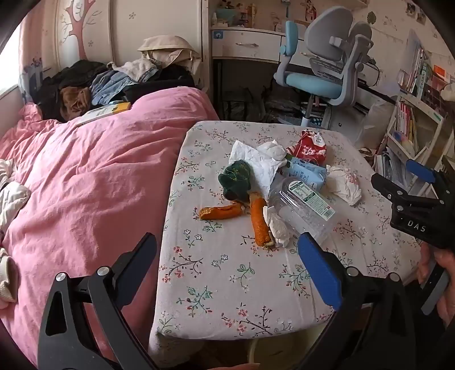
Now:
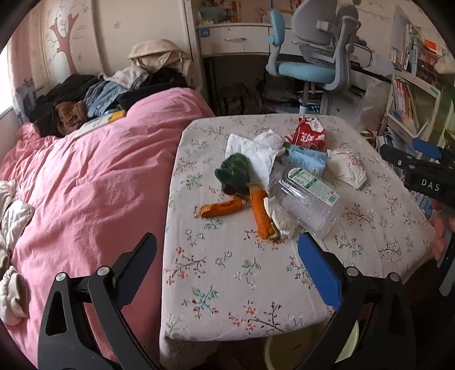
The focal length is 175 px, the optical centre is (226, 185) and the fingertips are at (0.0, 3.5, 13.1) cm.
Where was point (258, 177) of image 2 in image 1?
[259, 185]
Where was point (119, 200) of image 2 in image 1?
[119, 194]
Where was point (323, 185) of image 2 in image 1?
[320, 200]
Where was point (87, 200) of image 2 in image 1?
[87, 190]
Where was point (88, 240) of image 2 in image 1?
[85, 231]
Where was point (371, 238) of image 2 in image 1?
[360, 254]
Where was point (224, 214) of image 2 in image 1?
[223, 218]
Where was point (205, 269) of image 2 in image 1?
[201, 270]
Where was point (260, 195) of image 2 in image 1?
[259, 203]
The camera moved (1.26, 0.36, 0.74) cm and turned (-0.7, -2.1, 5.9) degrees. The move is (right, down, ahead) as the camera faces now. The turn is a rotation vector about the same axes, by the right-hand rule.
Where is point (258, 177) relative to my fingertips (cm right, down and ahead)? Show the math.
In image 1: (259, 185)
Lens distortion: small
With the camera's turn undone = (259, 185) rotated by (0.7, 2.1, -5.9) degrees = (265, 179)
Parallax in x = 265 - 258 = 7 px, too small to triangulate
Estimated depth ~ 26.4 cm
Right of the camera = (x - centre x) * depth / focal length = (258 - 226) * 26.4 / 175 = 4.8 cm
Down from the camera = (y - centre y) * depth / focal length = (177 - 185) * 26.4 / 175 = -1.2 cm
From the fingertips = (right, down, depth) - fingertips = (4.8, -1.2, 26.4) - (0.0, 3.5, 13.1) = (4.8, -4.7, 13.3) cm
Between the fingers? no
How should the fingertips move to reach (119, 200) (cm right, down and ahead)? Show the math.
In image 1: (119, 194)
Lens distortion: too large to triangulate
Estimated depth ~ 24.7 cm
Right of the camera ~ -17.5 cm
Down from the camera ~ 2.5 cm
From the fingertips = (right, down, depth) - fingertips = (-17.5, 2.5, 24.7) - (0.0, 3.5, 13.1) = (-17.5, -1.0, 11.6) cm
Between the fingers? no
